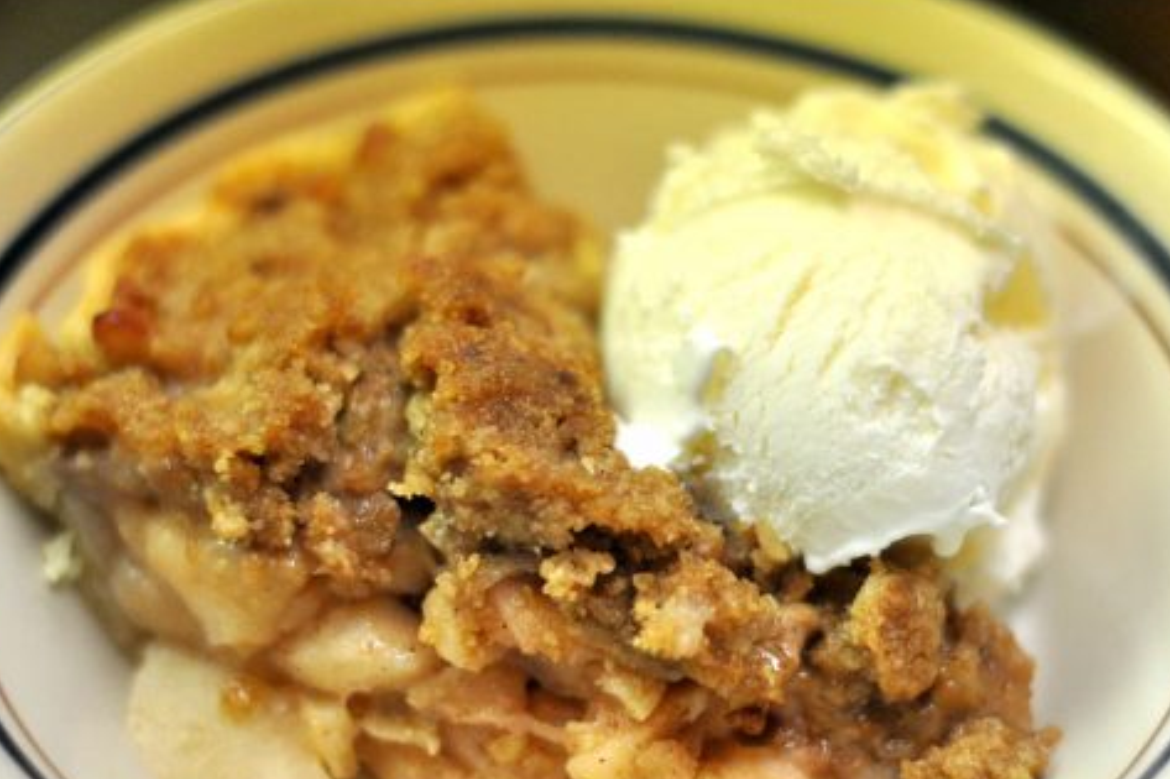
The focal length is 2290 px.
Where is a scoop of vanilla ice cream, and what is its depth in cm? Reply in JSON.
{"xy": [844, 332], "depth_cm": 27.1}
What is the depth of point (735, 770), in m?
0.264
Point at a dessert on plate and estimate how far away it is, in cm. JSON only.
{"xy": [555, 540], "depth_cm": 25.8}
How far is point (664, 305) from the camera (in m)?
0.282
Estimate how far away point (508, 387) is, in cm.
26.5
